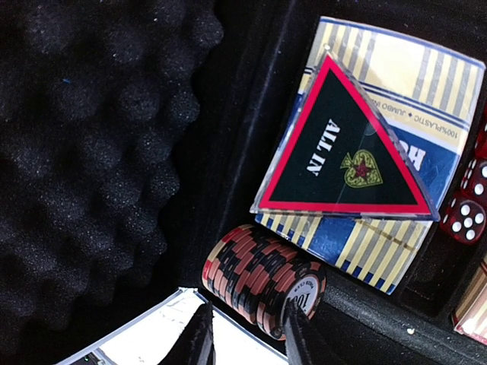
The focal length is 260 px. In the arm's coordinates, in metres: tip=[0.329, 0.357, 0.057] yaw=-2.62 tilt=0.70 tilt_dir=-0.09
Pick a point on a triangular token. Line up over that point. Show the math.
Triangular token: pixel (344, 163)
Where the gripper would land: (253, 309)
Gap right in the picture: about 0.031 m
Gap up in the picture: about 0.057 m
Picture right, in the arm's axes = (cos(yaw), sin(yaw)) = (cos(-2.62), sin(-2.62)) = (-0.867, -0.498)
Picture up, in the arm's axes = (-sin(yaw), cos(yaw)) = (0.498, -0.867)
Move = gap right * picture right + gap up * picture up = 0.031 * (-0.867, -0.498) + 0.057 * (0.498, -0.867) = (0.002, -0.065) m
Goal = tip + move = (0.329, 0.357) + (0.002, -0.065) = (0.331, 0.292) m
Length of the move = sqrt(0.002^2 + (-0.065)^2) = 0.065 m
Already lined up (within 0.02 m)? 0.065 >= 0.02, so no
